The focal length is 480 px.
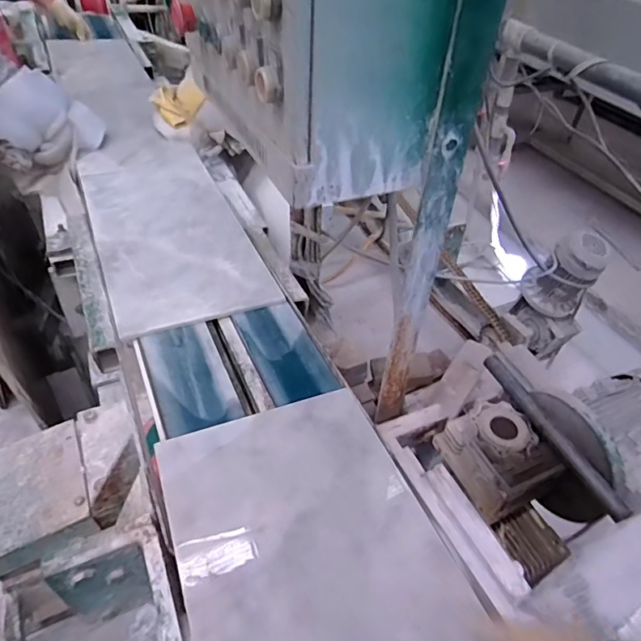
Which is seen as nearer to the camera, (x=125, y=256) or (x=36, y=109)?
(x=125, y=256)

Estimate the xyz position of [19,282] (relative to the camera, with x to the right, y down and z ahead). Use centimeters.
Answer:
(-99.3, -12.2, 164.6)

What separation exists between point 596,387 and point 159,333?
742 mm

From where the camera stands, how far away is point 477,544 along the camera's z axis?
0.636 m

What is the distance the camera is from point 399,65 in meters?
0.437

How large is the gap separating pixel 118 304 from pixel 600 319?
96.51 inches

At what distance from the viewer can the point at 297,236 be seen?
1.021m

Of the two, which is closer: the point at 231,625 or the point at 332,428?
the point at 231,625

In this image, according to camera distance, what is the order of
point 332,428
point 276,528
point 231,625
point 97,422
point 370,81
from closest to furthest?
point 370,81 → point 231,625 → point 276,528 → point 332,428 → point 97,422

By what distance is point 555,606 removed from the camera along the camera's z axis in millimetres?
1255

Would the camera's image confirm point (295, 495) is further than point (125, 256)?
No

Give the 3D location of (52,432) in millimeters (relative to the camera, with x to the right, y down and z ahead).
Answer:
(-620, 261, 1140)

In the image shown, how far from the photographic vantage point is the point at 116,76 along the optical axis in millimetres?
1812

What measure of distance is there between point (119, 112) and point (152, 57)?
0.841m

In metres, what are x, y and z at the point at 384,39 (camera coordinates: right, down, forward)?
(0.056, -0.242, 0.417)

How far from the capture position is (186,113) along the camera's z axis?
1401mm

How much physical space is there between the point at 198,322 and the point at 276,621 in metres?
0.532

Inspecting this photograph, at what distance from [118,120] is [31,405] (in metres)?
0.872

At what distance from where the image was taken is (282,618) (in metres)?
0.515

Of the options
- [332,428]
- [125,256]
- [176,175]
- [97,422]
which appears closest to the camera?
[332,428]

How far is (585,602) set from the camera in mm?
1255

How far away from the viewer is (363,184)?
1.662 ft

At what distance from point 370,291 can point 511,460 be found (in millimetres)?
1454
